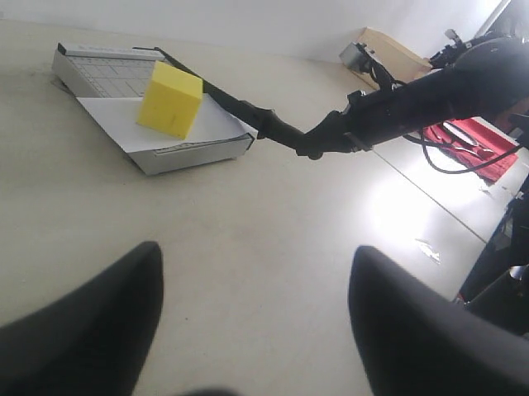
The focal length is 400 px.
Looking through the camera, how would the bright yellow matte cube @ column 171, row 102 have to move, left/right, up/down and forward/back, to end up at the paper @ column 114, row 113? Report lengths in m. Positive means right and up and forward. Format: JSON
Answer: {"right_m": -0.067, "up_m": -0.012, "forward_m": 0.005}
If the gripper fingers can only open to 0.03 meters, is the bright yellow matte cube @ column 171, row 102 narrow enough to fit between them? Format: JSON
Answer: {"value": false}
